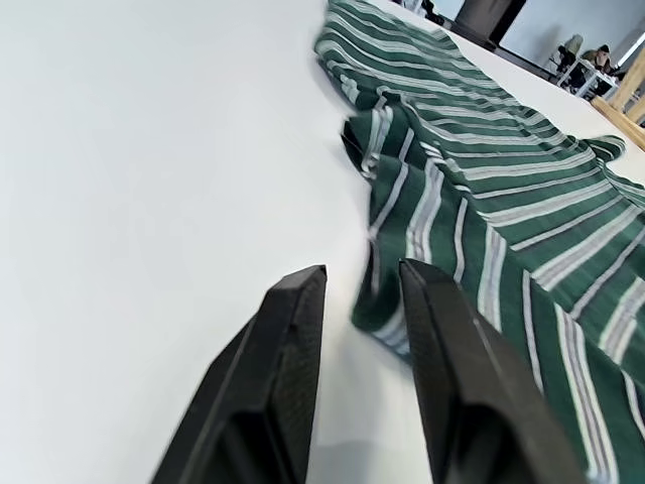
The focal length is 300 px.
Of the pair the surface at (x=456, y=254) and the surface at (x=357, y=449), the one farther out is the surface at (x=456, y=254).
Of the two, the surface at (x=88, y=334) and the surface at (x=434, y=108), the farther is the surface at (x=434, y=108).
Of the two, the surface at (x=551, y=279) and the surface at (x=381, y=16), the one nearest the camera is the surface at (x=551, y=279).
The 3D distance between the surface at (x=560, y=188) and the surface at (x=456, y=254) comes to 19.8 cm.
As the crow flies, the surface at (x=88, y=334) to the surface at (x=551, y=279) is 21.8 cm.
